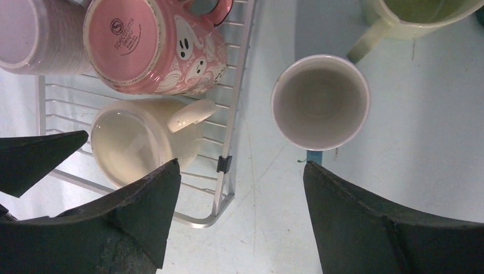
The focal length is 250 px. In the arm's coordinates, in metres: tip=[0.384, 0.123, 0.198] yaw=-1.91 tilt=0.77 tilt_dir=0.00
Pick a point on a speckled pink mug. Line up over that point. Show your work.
Speckled pink mug: pixel (155, 45)
Going straight down, the gripper lands at: (285, 125)
Gap right in the picture ~ -0.074 m
Gap up in the picture ~ 0.077 m
Picture right, in the arm's axes = (cos(yaw), sin(yaw)) = (cos(-1.91), sin(-1.91)) = (-0.333, -0.943)
Picture up, in the arm's axes = (-sin(yaw), cos(yaw)) = (0.943, -0.333)
Move = gap right * picture right + gap up * picture up = -0.074 * (-0.333, -0.943) + 0.077 * (0.943, -0.333) = (0.097, 0.044) m
Goal = tip + move = (0.384, 0.123) + (0.097, 0.044) = (0.481, 0.167) m
Distance to move = sqrt(0.097**2 + 0.044**2) = 0.107 m
Lined up already (within 0.02 m)? 0.107 >= 0.02, so no
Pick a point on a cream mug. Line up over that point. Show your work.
Cream mug: pixel (146, 131)
Going straight down, the gripper lands at: (285, 125)
Gap right in the picture ~ -0.113 m
Gap up in the picture ~ 0.007 m, after correcting for the viewing angle (in raw pixels, the point is below the landing spot)
Picture right, in the arm's axes = (cos(yaw), sin(yaw)) = (cos(-1.91), sin(-1.91)) = (-0.333, -0.943)
Picture up, in the arm's axes = (-sin(yaw), cos(yaw)) = (0.943, -0.333)
Move = gap right * picture right + gap up * picture up = -0.113 * (-0.333, -0.943) + 0.007 * (0.943, -0.333) = (0.044, 0.104) m
Goal = tip + move = (0.384, 0.123) + (0.044, 0.104) = (0.428, 0.227) m
Distance to move = sqrt(0.044**2 + 0.104**2) = 0.113 m
Lined up already (within 0.02 m)? 0.113 >= 0.02, so no
